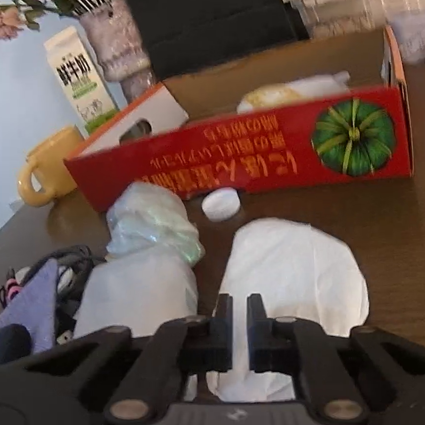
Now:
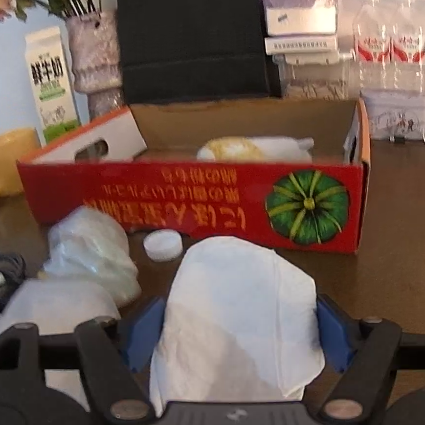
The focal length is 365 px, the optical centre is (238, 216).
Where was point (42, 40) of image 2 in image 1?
[61, 42]
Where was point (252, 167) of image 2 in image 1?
[291, 108]
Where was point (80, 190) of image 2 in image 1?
[131, 170]
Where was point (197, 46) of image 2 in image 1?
[214, 9]
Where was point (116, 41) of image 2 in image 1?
[134, 24]
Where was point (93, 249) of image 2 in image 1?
[150, 220]
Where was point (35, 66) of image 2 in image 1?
[61, 68]
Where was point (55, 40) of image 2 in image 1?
[74, 39]
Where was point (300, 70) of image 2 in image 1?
[321, 10]
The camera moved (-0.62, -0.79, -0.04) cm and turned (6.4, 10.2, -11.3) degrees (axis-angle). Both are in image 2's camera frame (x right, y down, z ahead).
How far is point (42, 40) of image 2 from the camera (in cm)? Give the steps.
In image 1: (61, 42)
Lens distortion: too large to triangulate
Estimated depth ≈ 54.2 cm
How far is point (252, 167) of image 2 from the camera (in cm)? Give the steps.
In image 1: (291, 108)
Lens distortion: too large to triangulate
Estimated depth ≈ 24.5 cm
